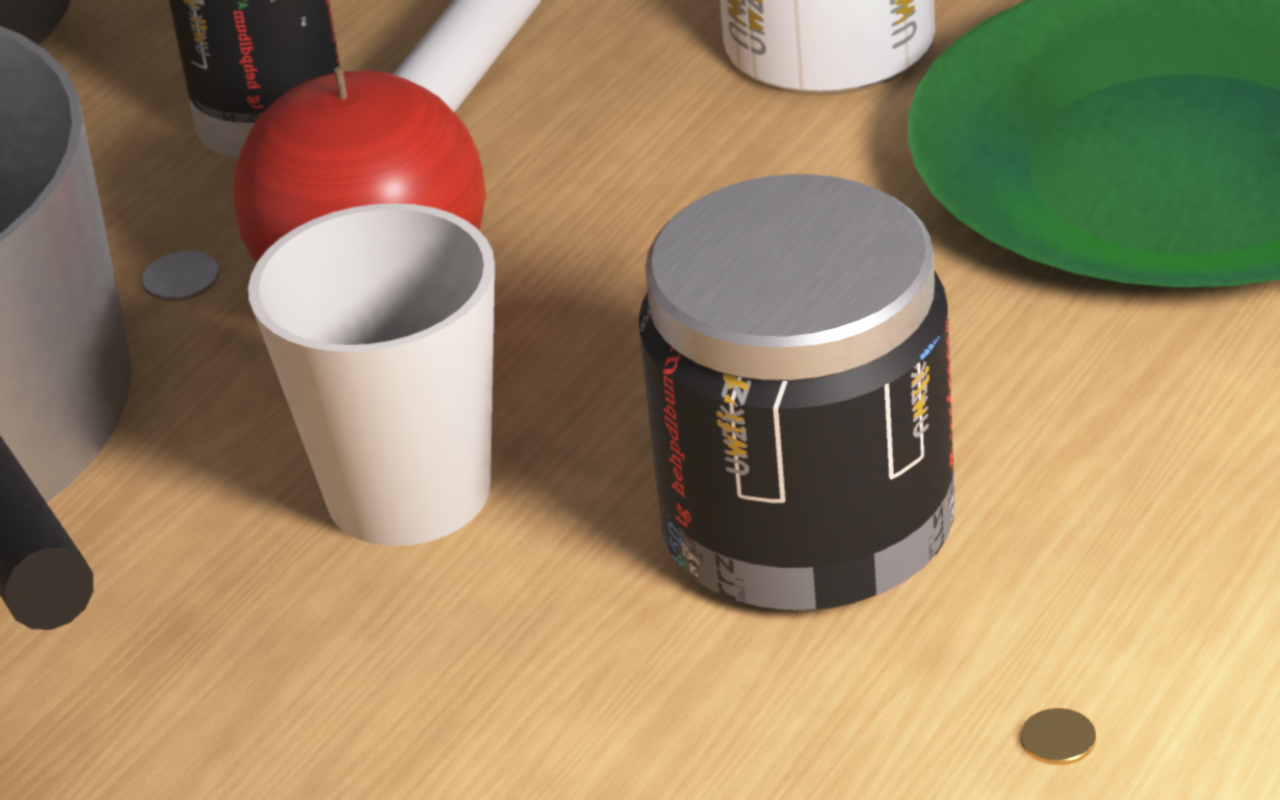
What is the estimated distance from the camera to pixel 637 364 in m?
1.02

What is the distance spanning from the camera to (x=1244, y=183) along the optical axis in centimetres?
105.6

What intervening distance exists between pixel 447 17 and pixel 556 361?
0.17 m

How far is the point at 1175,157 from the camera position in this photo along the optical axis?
1.07 meters

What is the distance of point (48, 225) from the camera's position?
949mm

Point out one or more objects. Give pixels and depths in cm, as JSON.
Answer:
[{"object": "cup", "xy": [395, 397], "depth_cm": 91.4}]

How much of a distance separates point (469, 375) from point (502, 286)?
0.13 m

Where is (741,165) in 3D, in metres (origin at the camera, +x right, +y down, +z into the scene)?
(0.034, -0.079, 1.096)

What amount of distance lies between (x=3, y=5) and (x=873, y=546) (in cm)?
41.5

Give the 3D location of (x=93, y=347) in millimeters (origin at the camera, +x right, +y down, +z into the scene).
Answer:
(-165, -16, 990)

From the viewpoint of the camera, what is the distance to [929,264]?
88.1 cm

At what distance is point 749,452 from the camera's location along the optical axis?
88.0cm

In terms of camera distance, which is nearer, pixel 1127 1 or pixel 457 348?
pixel 457 348

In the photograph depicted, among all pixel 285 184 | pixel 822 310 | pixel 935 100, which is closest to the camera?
pixel 822 310

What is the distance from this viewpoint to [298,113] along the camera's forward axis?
101.3 centimetres

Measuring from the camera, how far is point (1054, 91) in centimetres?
110.2

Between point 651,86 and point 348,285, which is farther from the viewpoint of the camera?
point 651,86

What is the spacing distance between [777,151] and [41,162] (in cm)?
24.4
